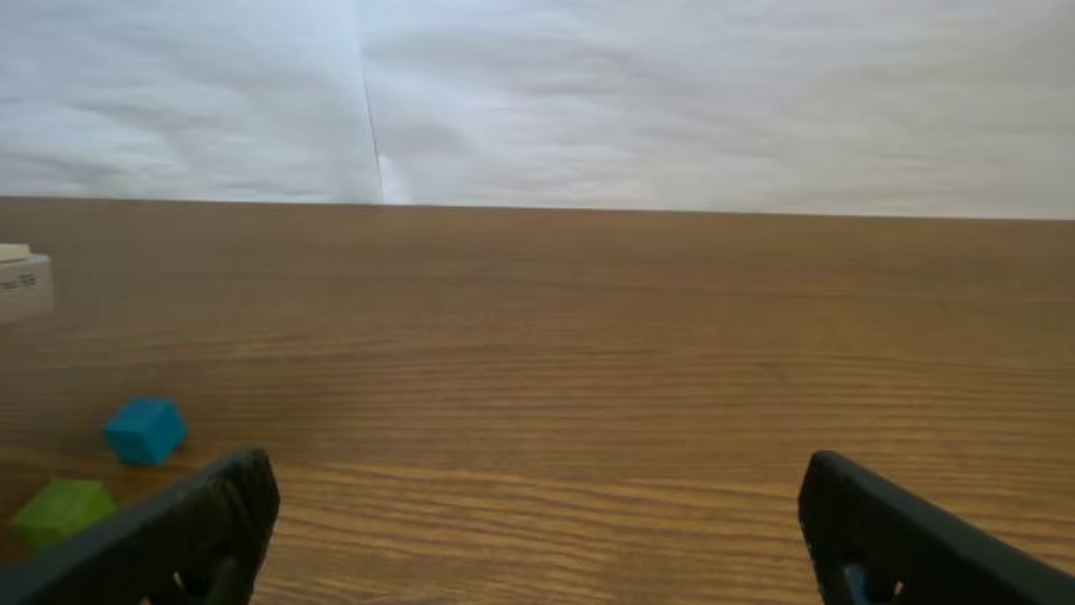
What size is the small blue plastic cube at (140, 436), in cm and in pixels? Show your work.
True size ≈ 4.2 cm
Endpoints: (119, 458), (173, 404)
Apparent size = √((173 - 119)² + (458 - 404)²) = 76 px
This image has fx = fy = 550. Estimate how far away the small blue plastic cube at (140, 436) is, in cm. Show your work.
Depth = focal length × true size / apparent size = 550 × 4.2 / 76 = 30.4 cm
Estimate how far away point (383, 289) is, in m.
0.488
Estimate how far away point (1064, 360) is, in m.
0.402
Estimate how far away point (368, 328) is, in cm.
43.8
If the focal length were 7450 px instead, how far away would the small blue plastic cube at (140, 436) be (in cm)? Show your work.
Depth = focal length × true size / apparent size = 7450 × 4.2 / 76 = 411.7 cm
